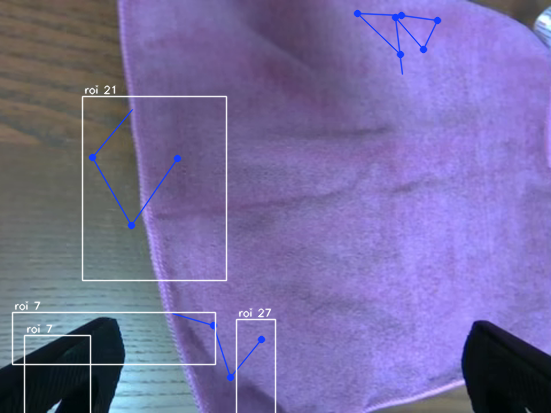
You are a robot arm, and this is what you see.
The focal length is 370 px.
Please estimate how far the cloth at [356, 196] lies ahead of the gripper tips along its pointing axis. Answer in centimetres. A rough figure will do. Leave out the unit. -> 16
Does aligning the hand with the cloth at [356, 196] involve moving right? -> yep
